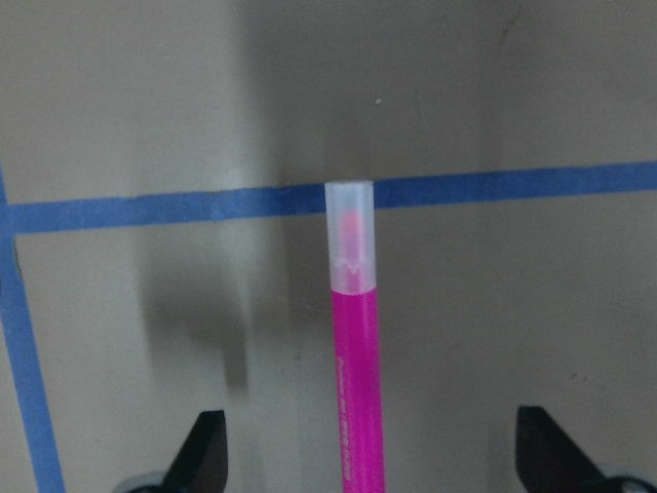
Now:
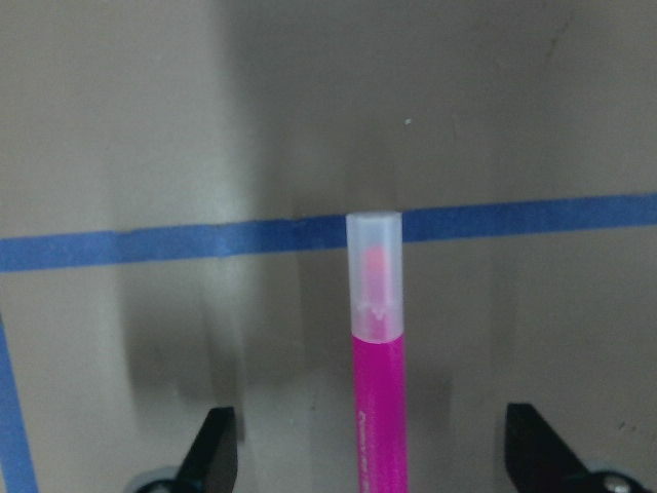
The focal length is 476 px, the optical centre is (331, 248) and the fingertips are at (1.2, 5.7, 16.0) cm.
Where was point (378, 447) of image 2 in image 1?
[354, 390]
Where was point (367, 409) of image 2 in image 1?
[345, 355]
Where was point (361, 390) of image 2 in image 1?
[339, 338]
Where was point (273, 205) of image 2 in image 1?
[261, 175]
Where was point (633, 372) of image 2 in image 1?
[584, 326]
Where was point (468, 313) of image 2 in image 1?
[436, 271]
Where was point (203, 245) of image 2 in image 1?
[200, 210]
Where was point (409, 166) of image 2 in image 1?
[379, 141]
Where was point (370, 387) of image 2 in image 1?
[346, 335]
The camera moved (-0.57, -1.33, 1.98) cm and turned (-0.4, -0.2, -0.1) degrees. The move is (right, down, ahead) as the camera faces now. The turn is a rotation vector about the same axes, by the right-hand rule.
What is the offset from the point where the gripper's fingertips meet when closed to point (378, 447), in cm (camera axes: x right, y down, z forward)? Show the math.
Match in image 1: (354, 390)
Lens distortion: small
Corrected for the turn = (354, 390) rotated by (0.4, 0.2, 0.1) degrees = (355, 386)
Shift in y = 386 - 447 = -61 px
Pixels from centre = 386 - 248 = 138 px
Depth = (focal length * move down - pixels from centre * move ahead) / shift = (476 * (-1.33) - 138 * 1.98) / (-61) = (-633.08 - 273.24) / (-61) = -906.32 / (-61) = 14.9 cm
Right of the camera = (x - centre x) * depth / focal length = (378 - 331) * 14.9 / 476 = 1.5 cm
Down from the camera = (y - centre y) * depth / focal length = (447 - 248) * 14.9 / 476 = 6.2 cm
Offset = (right, down, depth) - fingertips = (1.5, 6.2, 14.9) - (1.2, 5.7, 16.0) = (0.3, 0.5, -1.1) cm
Between the fingers? yes
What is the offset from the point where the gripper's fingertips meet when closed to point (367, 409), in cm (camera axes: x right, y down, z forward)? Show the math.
Match in image 1: (345, 355)
Lens distortion: small
Corrected for the turn = (345, 355) rotated by (0.4, 0.2, 0.1) degrees = (346, 352)
Shift in y = 352 - 409 = -57 px
Pixels from centre = 352 - 248 = 104 px
Depth = (focal length * move down - pixels from centre * move ahead) / shift = (476 * (-1.33) - 104 * 1.98) / (-57) = (-633.08 - 205.92) / (-57) = -839 / (-57) = 14.7 cm
Right of the camera = (x - centre x) * depth / focal length = (367 - 331) * 14.7 / 476 = 1.1 cm
Down from the camera = (y - centre y) * depth / focal length = (409 - 248) * 14.7 / 476 = 5.0 cm
Offset = (right, down, depth) - fingertips = (1.1, 5.0, 14.7) - (1.2, 5.7, 16.0) = (-0.1, -0.7, -1.3) cm
Between the fingers? yes
